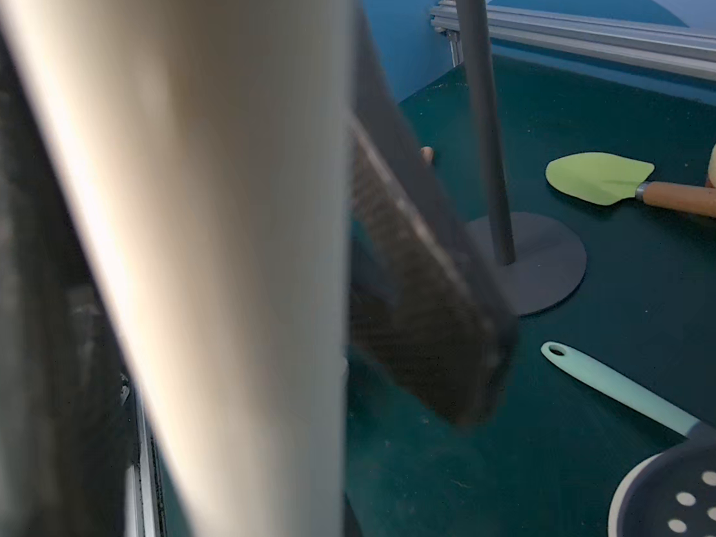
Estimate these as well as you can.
Q1. Which one is closer to the lens, the point at (580,321) or the point at (585,106), in this image?
A1. the point at (580,321)

Q2. Which one is closer to the lens, the point at (611,317) or the point at (713,133), in this image?
A2. the point at (611,317)

Q3. Which one is closer to the lens, the point at (613,360) or the point at (439,2), in this image?
A3. the point at (613,360)

Q4. camera to the point at (467,472) distance pls
A4. Depth: 371 mm.

